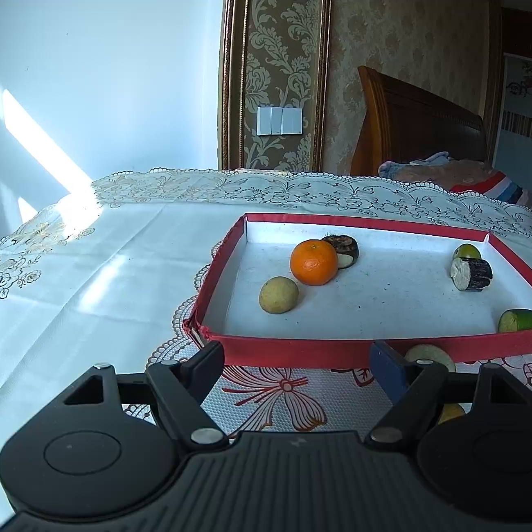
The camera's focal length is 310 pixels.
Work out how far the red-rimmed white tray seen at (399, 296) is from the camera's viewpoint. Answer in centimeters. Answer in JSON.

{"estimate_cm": 27.0}

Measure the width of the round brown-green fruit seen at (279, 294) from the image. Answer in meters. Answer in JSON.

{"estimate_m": 0.030}

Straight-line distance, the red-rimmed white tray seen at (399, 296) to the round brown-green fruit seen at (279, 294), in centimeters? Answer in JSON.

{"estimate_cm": 11.4}

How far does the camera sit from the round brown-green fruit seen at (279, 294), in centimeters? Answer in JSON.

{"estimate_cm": 23.0}

